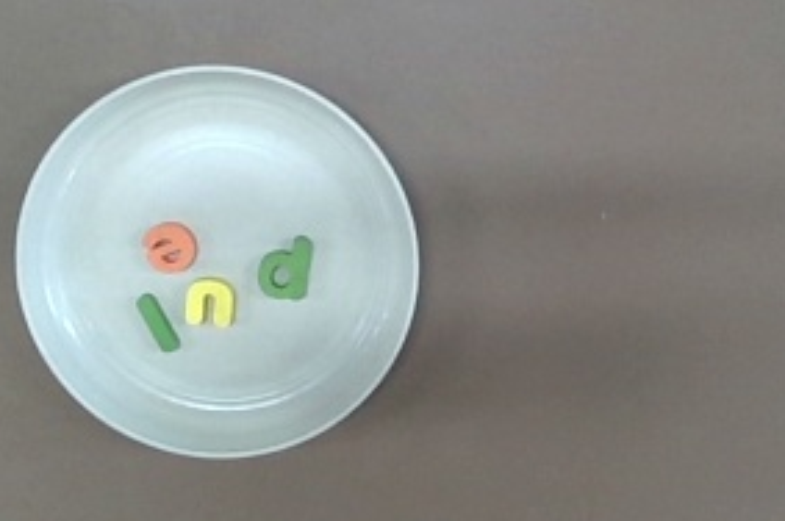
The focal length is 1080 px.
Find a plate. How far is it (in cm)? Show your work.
Pixel: (217, 236)
Edges: (18, 261), (417, 261)
Size in pixels = 417 - 18 = 399 px
Real size ~ 19.6 cm
Depth = focal length * real size / size in pixels = 1080 * 19.6 / 399 = 53.1 cm
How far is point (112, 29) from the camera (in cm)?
53.5
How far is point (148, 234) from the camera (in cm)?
54.2
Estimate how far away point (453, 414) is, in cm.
56.6
